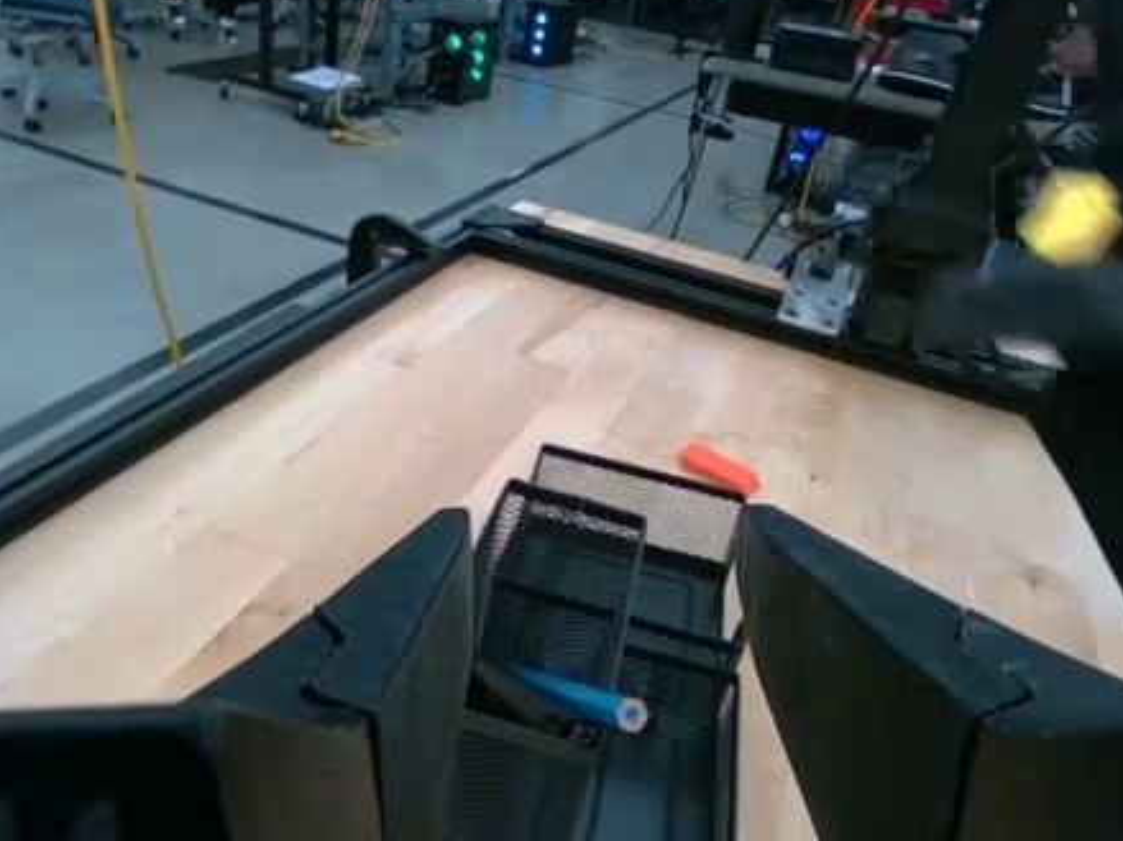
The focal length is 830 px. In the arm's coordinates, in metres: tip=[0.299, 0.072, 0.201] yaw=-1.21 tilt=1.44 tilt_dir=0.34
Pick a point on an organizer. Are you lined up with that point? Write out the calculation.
Organizer: at (599, 599)
Spot straight below the gripper: below the picture
Error right in the picture ≈ 0.039 m
Error up in the picture ≈ 0.151 m
Picture right, in the arm's axes = (cos(yaw), sin(yaw)) = (cos(-1.21), sin(-1.21)) = (0.353, -0.936)
Picture up, in the arm's axes = (-sin(yaw), cos(yaw)) = (0.936, 0.353)
Move = error right * picture right + error up * picture up = 0.039 * (0.353, -0.936) + 0.151 * (0.936, 0.353) = (0.155, 0.017) m
Target = tip + move = (0.299, 0.072) + (0.155, 0.017) = (0.454, 0.089) m
Distance to move = sqrt(0.155^2 + 0.017^2) = 0.156 m
Lined up (within 0.02 m)? 0.156 >= 0.02, so no
